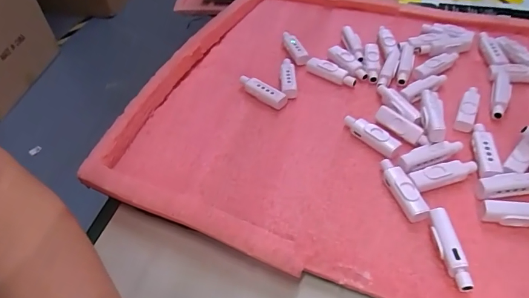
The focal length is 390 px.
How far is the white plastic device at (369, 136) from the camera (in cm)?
34.3
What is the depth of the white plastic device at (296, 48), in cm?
43.4
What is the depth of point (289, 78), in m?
0.40
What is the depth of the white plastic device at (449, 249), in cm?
26.3
